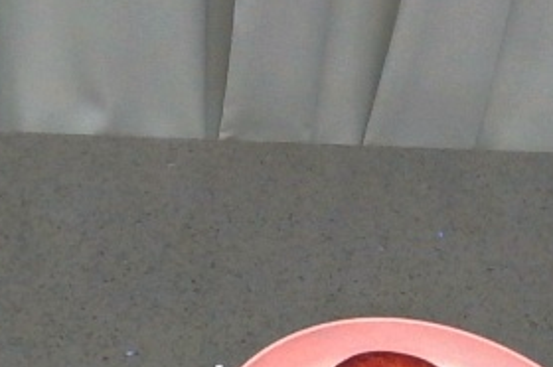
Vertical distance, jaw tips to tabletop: 0.280m
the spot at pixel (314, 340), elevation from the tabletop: 0.029m
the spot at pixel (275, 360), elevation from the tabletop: 0.029m
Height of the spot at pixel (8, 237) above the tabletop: 0.000m
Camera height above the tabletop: 0.351m
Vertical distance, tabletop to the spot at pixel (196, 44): 0.090m
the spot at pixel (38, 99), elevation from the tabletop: 0.028m
